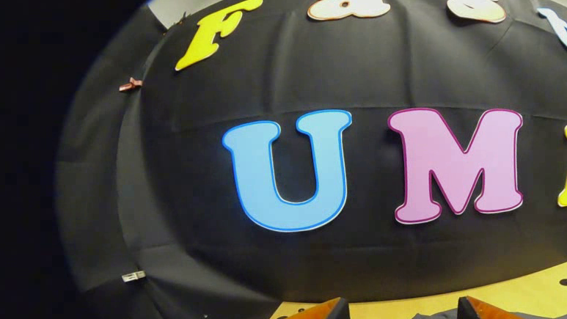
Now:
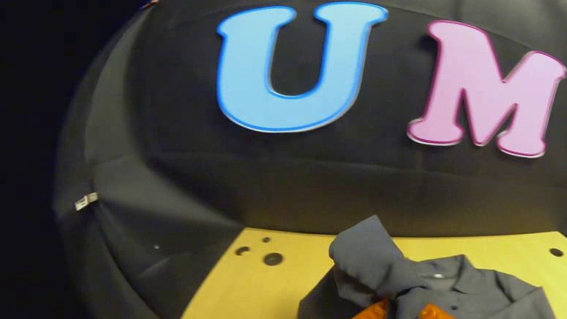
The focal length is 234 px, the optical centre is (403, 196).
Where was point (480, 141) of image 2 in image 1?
[459, 210]
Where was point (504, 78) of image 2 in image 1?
[465, 148]
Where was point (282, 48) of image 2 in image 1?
[279, 161]
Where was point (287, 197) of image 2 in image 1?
[313, 277]
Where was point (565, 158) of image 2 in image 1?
[547, 198]
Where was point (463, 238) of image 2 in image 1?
[471, 289]
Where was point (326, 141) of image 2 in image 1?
[332, 233]
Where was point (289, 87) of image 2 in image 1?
[295, 195]
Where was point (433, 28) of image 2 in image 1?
[393, 121]
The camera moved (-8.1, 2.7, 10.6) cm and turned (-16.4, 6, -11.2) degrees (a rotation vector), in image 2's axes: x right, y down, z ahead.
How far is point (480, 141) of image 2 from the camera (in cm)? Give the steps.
In image 1: (459, 210)
Lens distortion: too large to triangulate
Depth ≈ 48.7 cm
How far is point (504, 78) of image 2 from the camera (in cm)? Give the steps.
In image 1: (465, 148)
Lens distortion: too large to triangulate
Depth ≈ 40.8 cm
